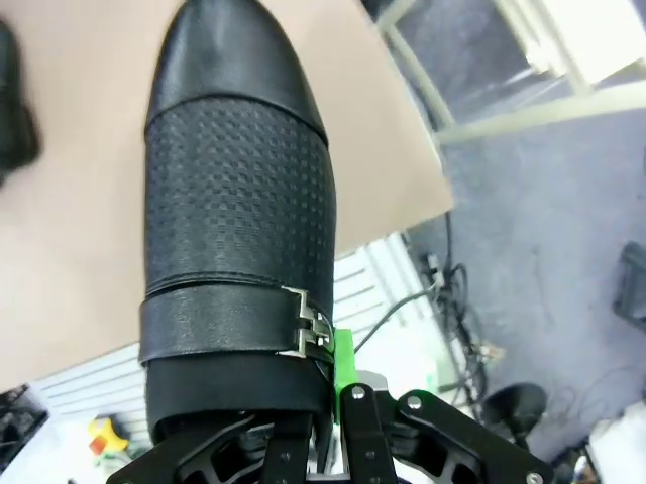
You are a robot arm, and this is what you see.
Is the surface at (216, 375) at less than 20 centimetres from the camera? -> yep
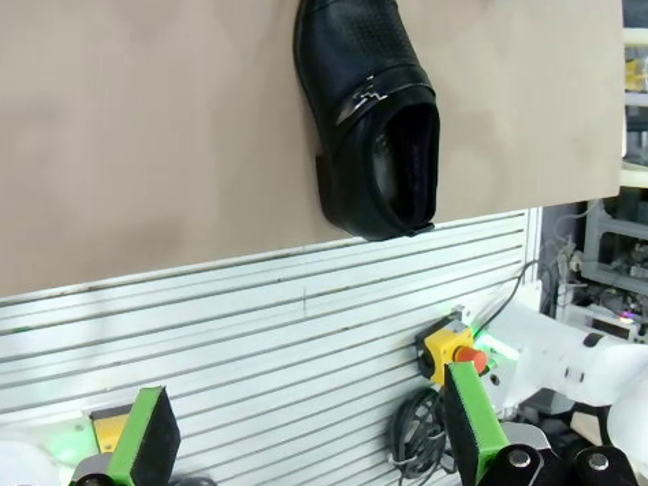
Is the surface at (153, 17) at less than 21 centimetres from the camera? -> nope
